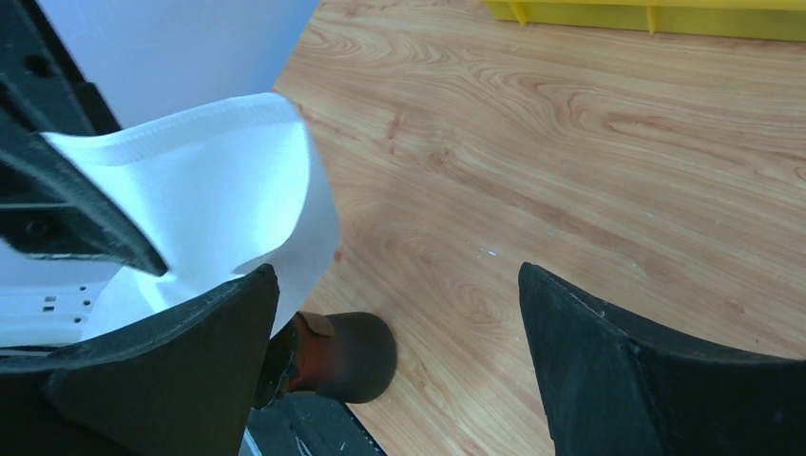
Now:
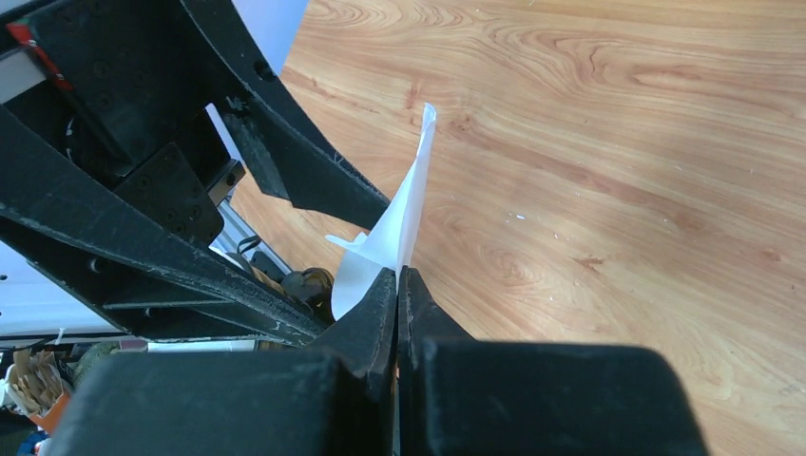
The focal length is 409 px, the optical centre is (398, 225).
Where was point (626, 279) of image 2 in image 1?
hidden
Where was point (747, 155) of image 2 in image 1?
[714, 206]
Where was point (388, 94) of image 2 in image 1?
[371, 123]
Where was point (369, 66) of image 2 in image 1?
[355, 96]
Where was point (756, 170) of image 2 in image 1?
[721, 221]
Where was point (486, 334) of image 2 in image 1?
[449, 374]
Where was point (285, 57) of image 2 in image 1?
[274, 81]
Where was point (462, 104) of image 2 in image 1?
[442, 137]
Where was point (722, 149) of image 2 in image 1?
[690, 199]
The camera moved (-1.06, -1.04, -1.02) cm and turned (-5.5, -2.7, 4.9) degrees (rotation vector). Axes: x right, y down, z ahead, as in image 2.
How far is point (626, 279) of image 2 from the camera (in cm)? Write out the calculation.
Same point in image 1: hidden, so can't triangulate
Estimated depth ≈ 31.6 cm
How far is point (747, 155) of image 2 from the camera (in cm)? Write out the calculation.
Same point in image 1: (714, 206)
Lens distortion: small
Without the rotation = (714, 206) rotated by (5.5, 2.7, -4.9) degrees = (746, 136)
Disparity in y = 136 − 155 = -19 px
Pixels from centre = 136 − 225 = -89 px
Depth = (focal length × move down − pixels from centre × move ahead) ÷ disparity = (409 × (-1.04) − (-89) × (-1.02)) ÷ (-19) = (-425.36 − 90.78) ÷ (-19) = -516.14 ÷ (-19) = 27.2 cm
